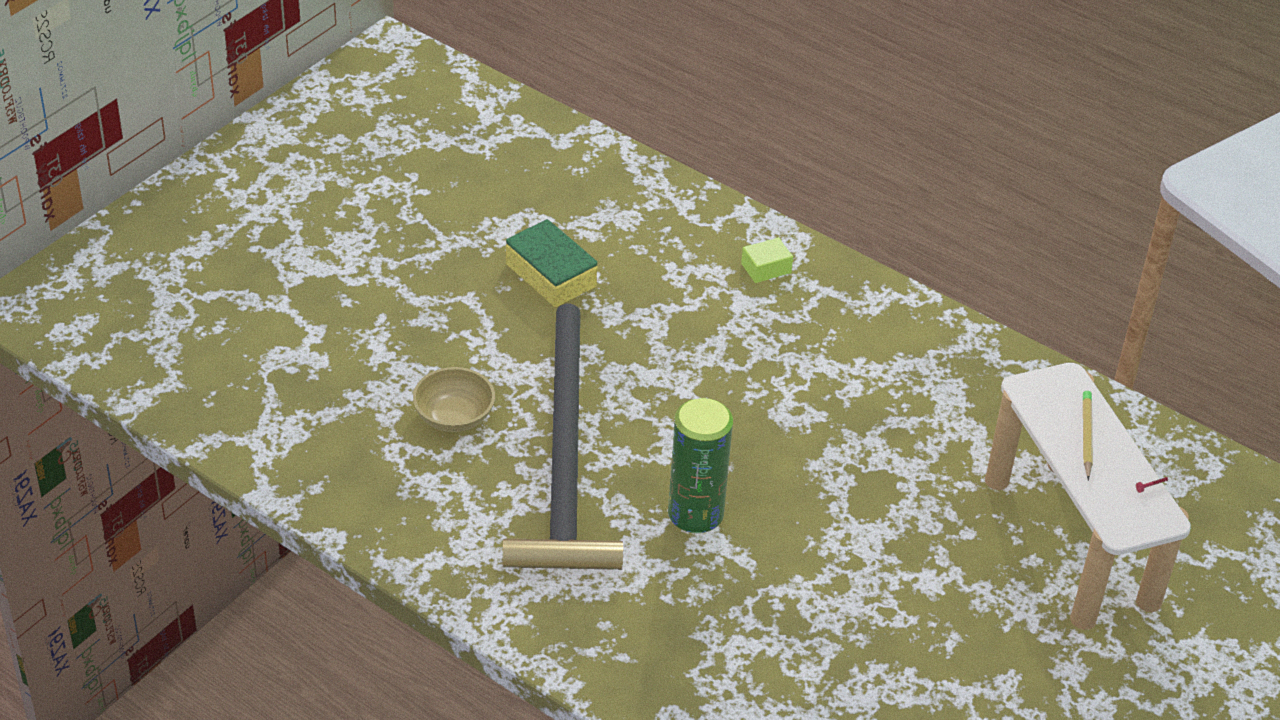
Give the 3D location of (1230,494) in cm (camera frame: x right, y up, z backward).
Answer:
(57.0, -13.0, -220.8)

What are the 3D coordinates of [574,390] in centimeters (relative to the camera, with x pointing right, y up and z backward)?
(-6.4, -3.0, -224.1)

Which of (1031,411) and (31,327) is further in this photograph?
(31,327)

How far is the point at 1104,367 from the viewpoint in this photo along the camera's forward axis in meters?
3.419

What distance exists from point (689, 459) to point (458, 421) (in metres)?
0.274

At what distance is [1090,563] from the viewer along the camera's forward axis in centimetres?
202.3

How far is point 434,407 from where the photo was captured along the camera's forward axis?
224.3cm

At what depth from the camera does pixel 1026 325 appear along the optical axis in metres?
3.478

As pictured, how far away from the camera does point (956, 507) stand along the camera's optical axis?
218.1 centimetres

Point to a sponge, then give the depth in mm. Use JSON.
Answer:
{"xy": [551, 262], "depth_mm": 2356}

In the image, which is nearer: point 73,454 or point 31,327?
point 31,327

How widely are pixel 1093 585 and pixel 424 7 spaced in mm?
2269

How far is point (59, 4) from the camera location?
2.246 meters

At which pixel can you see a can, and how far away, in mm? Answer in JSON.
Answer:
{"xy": [699, 465], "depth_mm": 2074}

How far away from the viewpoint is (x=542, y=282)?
235.5cm

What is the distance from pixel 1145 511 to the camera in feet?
6.638

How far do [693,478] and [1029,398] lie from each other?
1.057 feet

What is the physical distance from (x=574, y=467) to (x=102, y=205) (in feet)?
2.089
